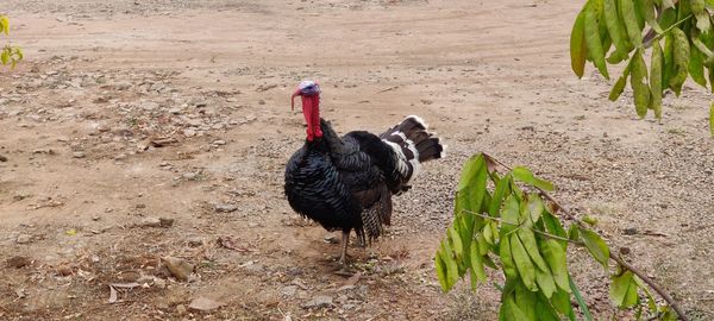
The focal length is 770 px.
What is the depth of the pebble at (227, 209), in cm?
686.1
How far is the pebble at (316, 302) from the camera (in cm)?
542.2
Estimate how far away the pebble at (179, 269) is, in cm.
568.8
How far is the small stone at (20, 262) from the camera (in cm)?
577.3
